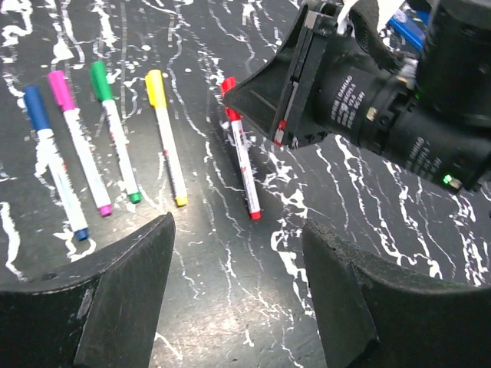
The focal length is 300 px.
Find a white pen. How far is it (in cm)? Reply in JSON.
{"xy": [33, 100], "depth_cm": 25.7}
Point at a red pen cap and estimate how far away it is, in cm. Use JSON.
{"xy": [229, 83], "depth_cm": 28.6}
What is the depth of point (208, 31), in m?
0.352
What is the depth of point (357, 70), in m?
0.188
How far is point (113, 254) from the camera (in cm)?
9.5
